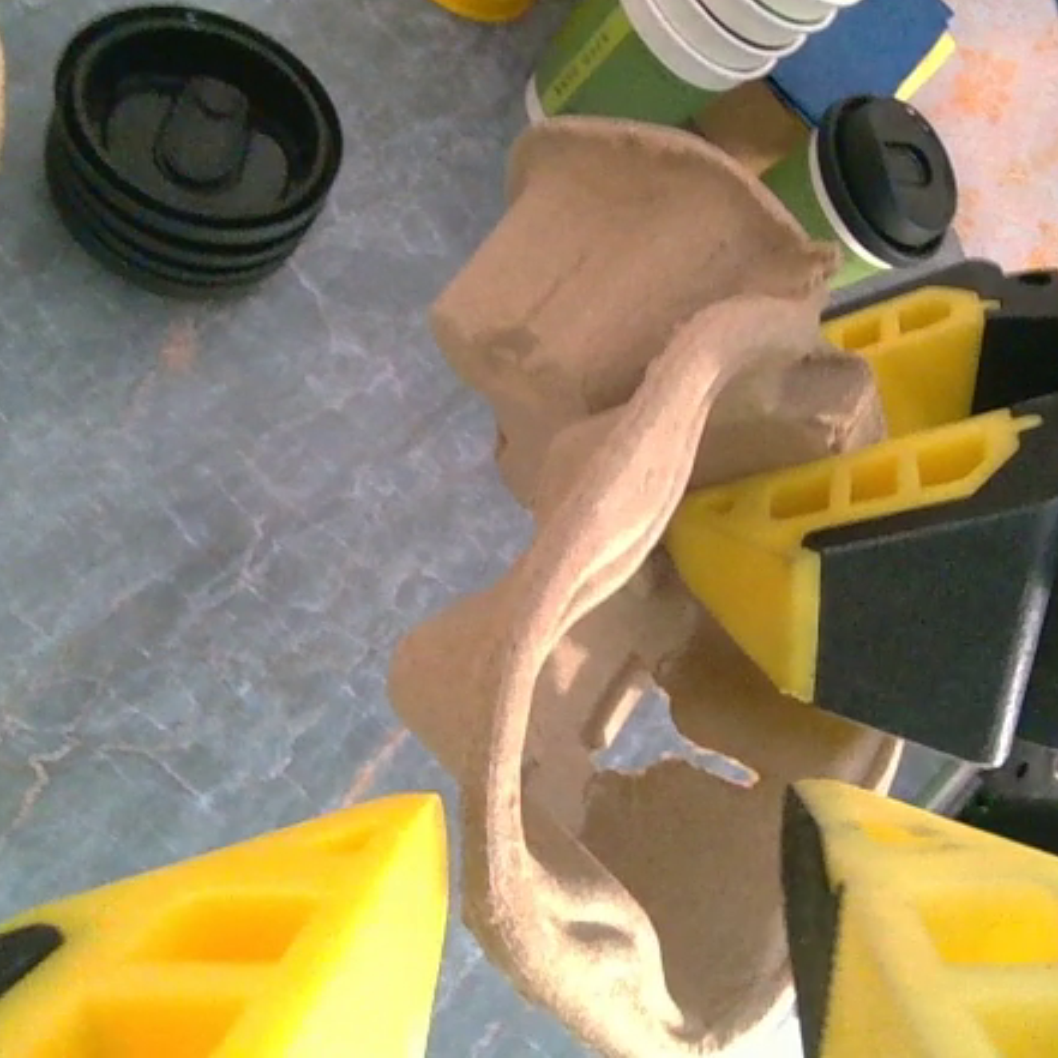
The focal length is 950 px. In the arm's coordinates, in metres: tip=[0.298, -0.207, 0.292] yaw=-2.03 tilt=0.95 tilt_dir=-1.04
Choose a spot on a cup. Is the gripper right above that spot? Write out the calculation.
Cup: at (867, 183)
Going straight down, the gripper lands at: (539, 828)
Gap right in the picture ≈ 0.263 m
Gap up in the picture ≈ 0.265 m
Picture right, in the arm's axes = (cos(yaw), sin(yaw)) = (cos(-2.03), sin(-2.03)) = (-0.443, -0.896)
Picture up, in the arm's axes = (-sin(yaw), cos(yaw)) = (0.896, -0.443)
Move = gap right × picture right + gap up × picture up = 0.263 × (-0.443, -0.896) + 0.265 × (0.896, -0.443) = (0.121, -0.353) m
Target = tip + move = (0.298, -0.207) + (0.121, -0.353) = (0.419, -0.560) m
Distance to move = √(0.121² + (-0.353)²) = 0.373 m
Lined up (within 0.02 m)? 0.373 ≥ 0.02, so no
